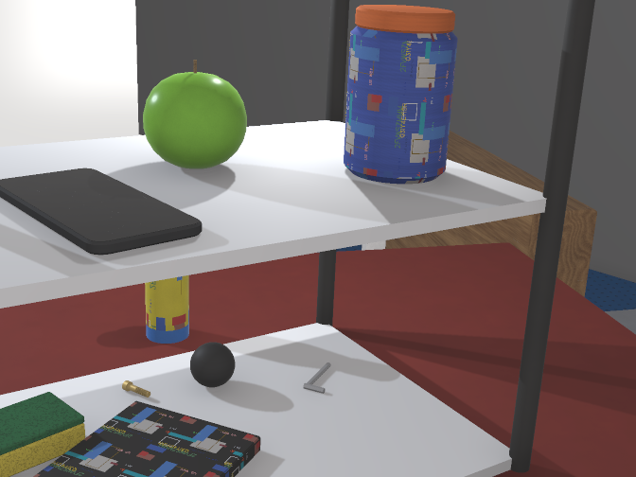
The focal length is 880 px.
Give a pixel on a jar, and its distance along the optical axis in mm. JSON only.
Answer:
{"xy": [399, 93], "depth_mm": 664}

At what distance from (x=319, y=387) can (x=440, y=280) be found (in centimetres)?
36.9

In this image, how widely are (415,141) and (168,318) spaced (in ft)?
1.280

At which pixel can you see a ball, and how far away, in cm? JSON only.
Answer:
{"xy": [212, 364], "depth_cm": 82.2}

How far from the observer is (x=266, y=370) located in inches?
34.70

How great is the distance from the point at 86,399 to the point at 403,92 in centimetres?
40.8

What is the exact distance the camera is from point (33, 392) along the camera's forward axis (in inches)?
32.41

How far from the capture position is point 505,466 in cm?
74.6

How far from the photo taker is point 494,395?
2.869 ft

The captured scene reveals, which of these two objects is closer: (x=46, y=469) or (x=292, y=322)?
(x=46, y=469)

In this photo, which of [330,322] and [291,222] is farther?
[330,322]

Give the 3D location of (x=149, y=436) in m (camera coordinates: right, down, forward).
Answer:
(-0.140, 0.165, 0.735)

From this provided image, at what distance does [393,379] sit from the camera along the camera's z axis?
0.875 meters

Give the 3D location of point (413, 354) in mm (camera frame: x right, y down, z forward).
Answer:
(103, 126, 953)

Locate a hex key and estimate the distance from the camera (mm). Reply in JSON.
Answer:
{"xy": [315, 378], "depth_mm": 862}

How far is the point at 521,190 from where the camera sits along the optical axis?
2.265ft

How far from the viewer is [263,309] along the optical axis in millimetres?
1049

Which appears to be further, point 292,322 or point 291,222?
point 292,322

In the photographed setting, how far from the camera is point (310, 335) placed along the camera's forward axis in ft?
3.157

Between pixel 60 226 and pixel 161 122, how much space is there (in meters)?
0.157

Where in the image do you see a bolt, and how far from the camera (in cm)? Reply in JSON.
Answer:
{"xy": [135, 389], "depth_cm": 82.3}
